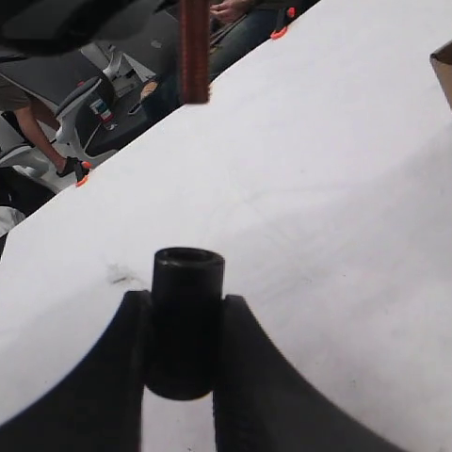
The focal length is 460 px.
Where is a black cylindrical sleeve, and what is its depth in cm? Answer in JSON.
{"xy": [185, 311], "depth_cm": 11.4}
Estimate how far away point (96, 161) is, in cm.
204.2
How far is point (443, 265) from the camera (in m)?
0.219
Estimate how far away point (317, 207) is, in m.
0.302
